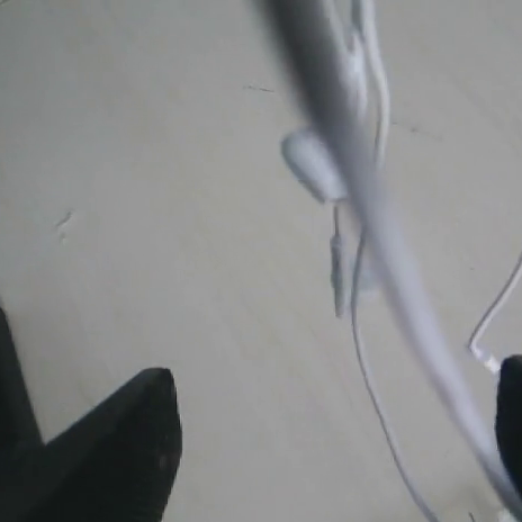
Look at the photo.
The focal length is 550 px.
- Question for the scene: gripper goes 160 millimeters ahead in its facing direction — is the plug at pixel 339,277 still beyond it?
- Yep
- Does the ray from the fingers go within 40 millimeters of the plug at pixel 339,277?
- Nope
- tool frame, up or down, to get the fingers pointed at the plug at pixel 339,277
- Down
